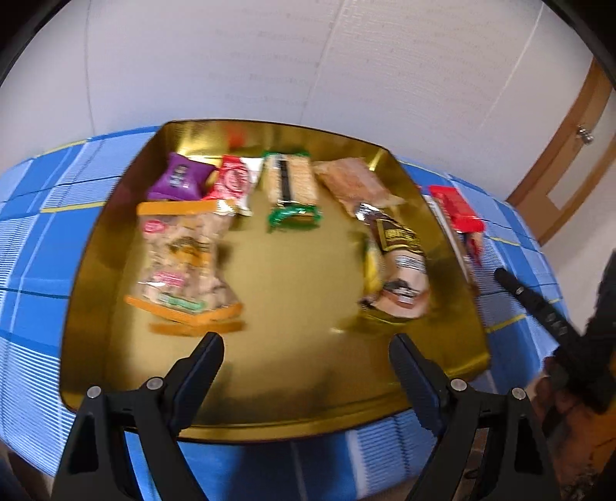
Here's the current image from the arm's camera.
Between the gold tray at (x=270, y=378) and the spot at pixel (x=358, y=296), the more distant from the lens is the spot at pixel (x=358, y=296).
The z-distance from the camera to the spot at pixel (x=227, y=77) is 0.26 m.
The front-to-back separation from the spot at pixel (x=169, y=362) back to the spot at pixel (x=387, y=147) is 0.29 m.
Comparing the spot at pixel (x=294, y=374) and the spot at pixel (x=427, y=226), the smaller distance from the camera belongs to the spot at pixel (x=294, y=374).
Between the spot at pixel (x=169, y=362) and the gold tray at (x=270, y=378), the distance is 0.07 m.
